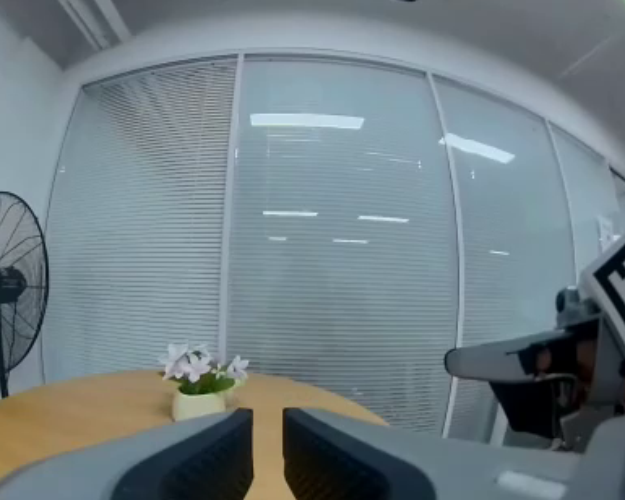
By my estimate, the point at (129, 107) is 1086 millimetres from the camera.
The estimated distance from the point at (132, 137) to the point at (198, 280) is 879 millimetres.
Ranking the point at (198, 280) and the point at (210, 387) by depth, the farther comes out as the point at (198, 280).
From the viewpoint of this photo, the point at (132, 137) is 1053 millimetres away.
The point at (356, 275) appears at a camera distance of 1071 millimetres.
The range from the camera to the point at (353, 336) is 1018 millimetres.
The estimated depth of the point at (116, 145) from the camera is 1032 millimetres.
